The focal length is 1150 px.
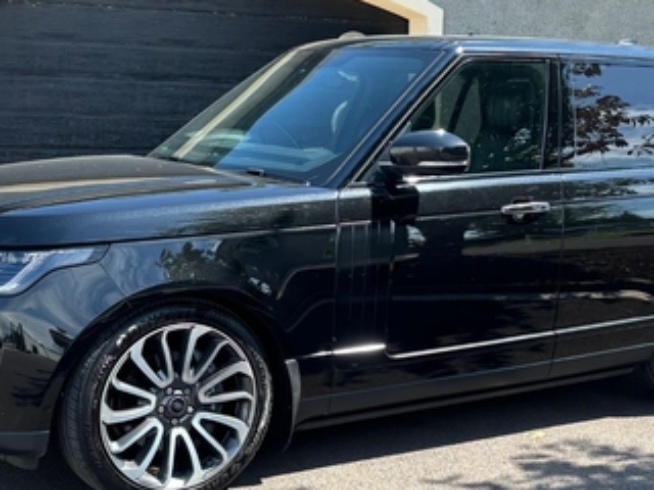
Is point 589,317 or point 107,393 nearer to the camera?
point 107,393

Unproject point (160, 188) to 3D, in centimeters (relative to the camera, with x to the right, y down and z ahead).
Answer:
(-67, -22, 466)

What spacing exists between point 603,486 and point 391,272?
1308 millimetres

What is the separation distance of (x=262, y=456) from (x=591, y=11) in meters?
5.89

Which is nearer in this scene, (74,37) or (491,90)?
(491,90)

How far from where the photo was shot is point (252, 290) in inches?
181

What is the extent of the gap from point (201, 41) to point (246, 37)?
361mm

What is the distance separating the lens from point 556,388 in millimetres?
6670

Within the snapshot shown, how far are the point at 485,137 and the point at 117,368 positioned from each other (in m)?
2.03

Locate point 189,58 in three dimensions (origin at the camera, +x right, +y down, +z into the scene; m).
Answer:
(-1.05, -1.43, 8.89)

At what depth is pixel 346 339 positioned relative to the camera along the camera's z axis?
485 cm

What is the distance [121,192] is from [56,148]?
13.9 ft

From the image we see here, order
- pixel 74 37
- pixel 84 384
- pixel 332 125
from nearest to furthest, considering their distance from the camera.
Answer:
pixel 84 384 < pixel 332 125 < pixel 74 37

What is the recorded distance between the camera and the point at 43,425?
4324mm

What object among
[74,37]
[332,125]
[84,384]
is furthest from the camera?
[74,37]

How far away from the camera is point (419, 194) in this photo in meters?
4.97

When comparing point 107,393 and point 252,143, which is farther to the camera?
point 252,143

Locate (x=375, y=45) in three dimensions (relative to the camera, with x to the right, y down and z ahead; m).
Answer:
(0.24, -0.97, 5.63)

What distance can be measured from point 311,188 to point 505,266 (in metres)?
1.03

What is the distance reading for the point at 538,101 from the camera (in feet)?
18.1

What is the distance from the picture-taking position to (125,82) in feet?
28.6

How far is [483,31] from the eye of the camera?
942 centimetres

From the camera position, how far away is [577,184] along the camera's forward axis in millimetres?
5462
